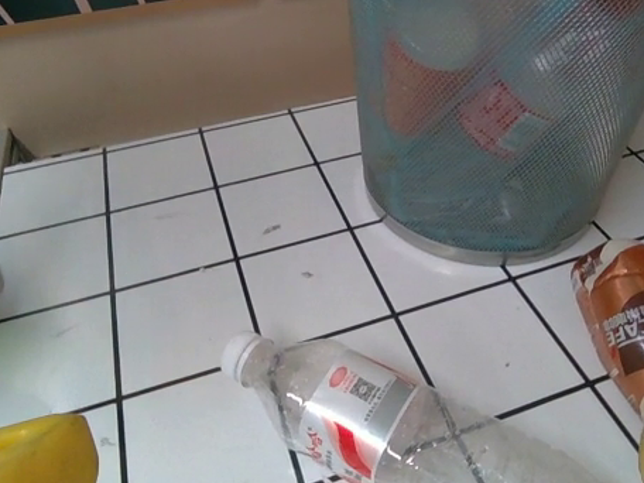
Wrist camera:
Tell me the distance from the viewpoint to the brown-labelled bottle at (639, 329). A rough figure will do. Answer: 0.33 meters
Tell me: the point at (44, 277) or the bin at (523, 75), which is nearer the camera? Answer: The bin at (523, 75)
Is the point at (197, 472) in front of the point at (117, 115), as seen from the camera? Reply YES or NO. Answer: YES
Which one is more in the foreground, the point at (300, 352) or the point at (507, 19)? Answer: The point at (507, 19)
